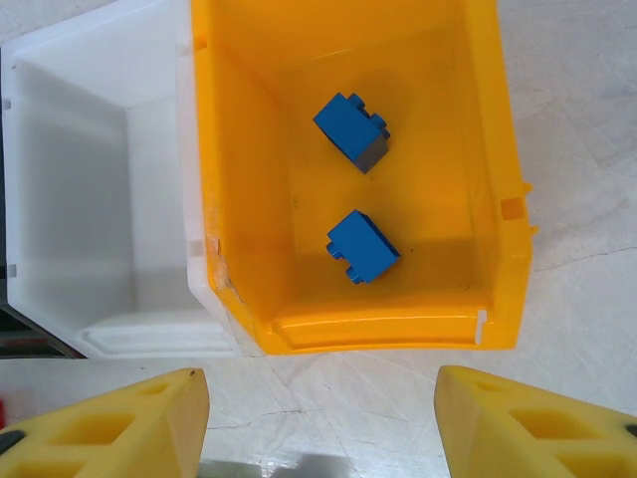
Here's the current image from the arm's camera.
Operator: Looking across the image horizontally, which side of the orange container seen at (498, 179) are the gripper fingers on?
Robot: left
Operator: With the gripper held fixed, is a leftward move what the white container seen at (90, 199) needs to line up with it? Answer yes or no.
Robot: No
Operator: Can you tell whether the orange container seen at (498, 179) is farther from the camera or closer to it than the white container seen at (90, 199)?
Robot: closer
